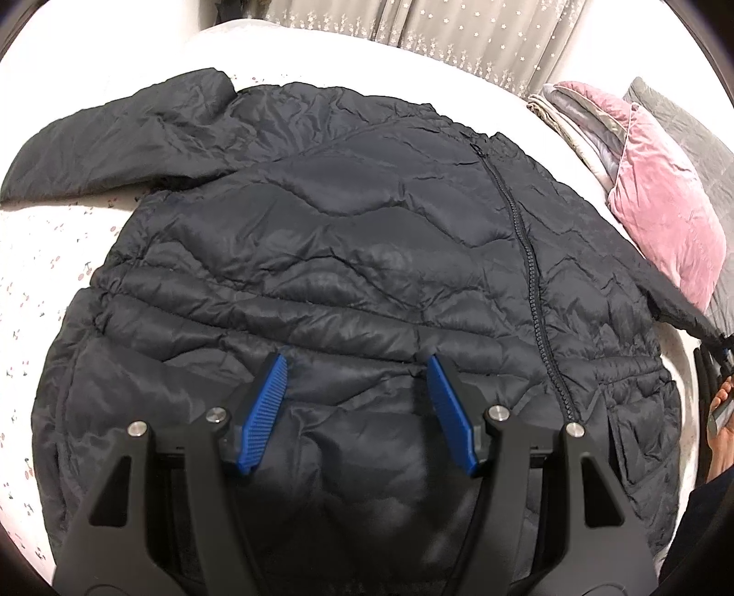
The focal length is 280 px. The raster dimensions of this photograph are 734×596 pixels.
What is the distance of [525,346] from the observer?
0.15m

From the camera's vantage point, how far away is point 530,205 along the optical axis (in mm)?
241

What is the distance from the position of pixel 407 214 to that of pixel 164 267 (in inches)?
6.22

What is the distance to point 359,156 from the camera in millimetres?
217

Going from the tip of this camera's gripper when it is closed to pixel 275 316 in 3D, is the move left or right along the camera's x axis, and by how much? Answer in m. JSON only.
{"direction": "left", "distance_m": 0.039}

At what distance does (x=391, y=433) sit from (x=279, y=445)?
1.80 inches

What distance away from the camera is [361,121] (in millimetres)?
253

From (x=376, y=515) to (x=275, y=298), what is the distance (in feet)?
0.37

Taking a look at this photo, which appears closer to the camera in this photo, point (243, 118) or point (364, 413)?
point (364, 413)

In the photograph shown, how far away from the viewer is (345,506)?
0.09 metres

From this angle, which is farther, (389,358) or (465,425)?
(389,358)

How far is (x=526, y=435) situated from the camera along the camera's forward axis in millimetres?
62

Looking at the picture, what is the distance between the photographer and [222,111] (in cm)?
21.2

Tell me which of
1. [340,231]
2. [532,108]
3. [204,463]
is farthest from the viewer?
[532,108]

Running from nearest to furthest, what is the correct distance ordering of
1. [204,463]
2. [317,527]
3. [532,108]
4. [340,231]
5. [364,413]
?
[204,463] < [317,527] < [364,413] < [340,231] < [532,108]

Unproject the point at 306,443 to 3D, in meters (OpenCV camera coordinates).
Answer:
(-0.020, 0.060, 0.101)

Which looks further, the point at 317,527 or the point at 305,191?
the point at 305,191

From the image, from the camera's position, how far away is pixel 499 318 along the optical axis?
162 millimetres

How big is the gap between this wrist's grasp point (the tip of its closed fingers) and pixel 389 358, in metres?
0.02

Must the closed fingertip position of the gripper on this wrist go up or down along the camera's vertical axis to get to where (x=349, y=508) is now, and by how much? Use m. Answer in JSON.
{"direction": "down", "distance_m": 0.048}

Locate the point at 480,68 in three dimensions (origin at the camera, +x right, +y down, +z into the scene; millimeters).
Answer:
(845, -1532, 1326)

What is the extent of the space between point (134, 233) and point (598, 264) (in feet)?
1.38

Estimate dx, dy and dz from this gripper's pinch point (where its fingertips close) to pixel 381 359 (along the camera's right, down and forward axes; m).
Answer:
(0.013, -0.003, 0.005)

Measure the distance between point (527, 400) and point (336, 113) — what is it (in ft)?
0.98

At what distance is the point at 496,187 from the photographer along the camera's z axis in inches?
9.60

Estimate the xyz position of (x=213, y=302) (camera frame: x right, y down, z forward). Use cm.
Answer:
(-7.2, 0.4, 13.2)

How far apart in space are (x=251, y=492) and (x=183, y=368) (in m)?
0.06
